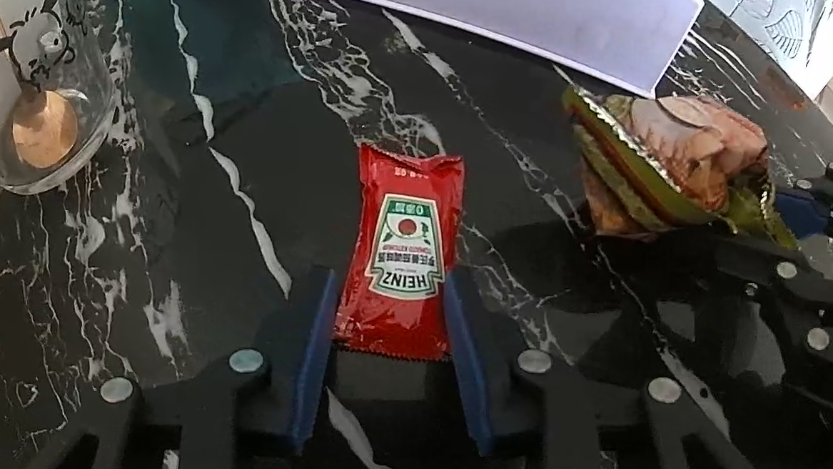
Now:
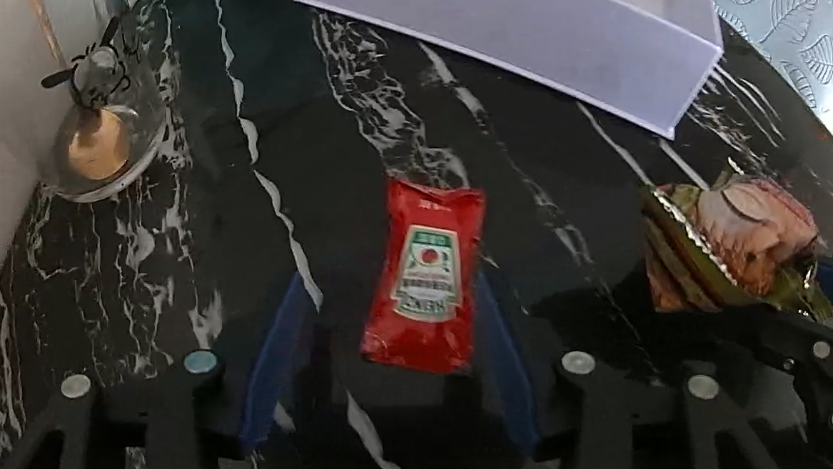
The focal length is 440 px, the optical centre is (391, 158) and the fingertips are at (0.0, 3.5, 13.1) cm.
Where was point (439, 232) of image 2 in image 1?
[416, 201]
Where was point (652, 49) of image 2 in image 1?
[628, 5]
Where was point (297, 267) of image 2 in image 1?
[260, 249]
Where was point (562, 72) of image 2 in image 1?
[536, 34]
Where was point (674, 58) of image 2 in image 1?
[651, 14]
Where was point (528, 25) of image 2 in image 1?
out of view
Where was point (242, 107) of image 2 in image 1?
[196, 83]
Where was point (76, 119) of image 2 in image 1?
[17, 98]
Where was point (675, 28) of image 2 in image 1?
out of view
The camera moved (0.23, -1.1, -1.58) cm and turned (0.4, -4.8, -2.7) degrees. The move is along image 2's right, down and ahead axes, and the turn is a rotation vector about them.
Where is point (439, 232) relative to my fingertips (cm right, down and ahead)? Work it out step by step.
Same point in image 1: (416, 201)
Lens distortion: small
Without the rotation = (416, 201) rotated by (-0.4, 4.8, 2.7) degrees = (451, 206)
Parallax in y = 206 - 232 = -26 px
Pixels from centre = 206 - 158 = 48 px
Depth = (focal length * move down - pixels from centre * move ahead) / parallax = (440 * (-1.1) - 48 * (-1.58)) / (-26) = (-484 - (-75.84)) / (-26) = -408.16 / (-26) = 15.7 cm
Right of the camera = (x - centre x) * depth / focal length = (439 - 391) * 15.7 / 440 = 1.7 cm
Down from the camera = (y - centre y) * depth / focal length = (232 - 158) * 15.7 / 440 = 2.6 cm
Offset = (right, down, depth) - fingertips = (1.7, 2.6, 15.7) - (0.0, 3.5, 13.1) = (1.7, -0.9, 2.6) cm
Is that point where the fingertips would close? no
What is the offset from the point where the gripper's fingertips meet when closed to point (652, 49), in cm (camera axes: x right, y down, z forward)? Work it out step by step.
Same point in image 1: (628, 5)
Lens distortion: too large to triangulate
Depth by eye: about 16.5 cm
Right of the camera: about 11.6 cm
Down from the camera: about -4.8 cm
Offset = (right, down, depth) - fingertips = (11.6, -4.8, 16.5) - (0.0, 3.5, 13.1) = (11.6, -8.3, 3.4) cm
Is that point where the fingertips would close? no
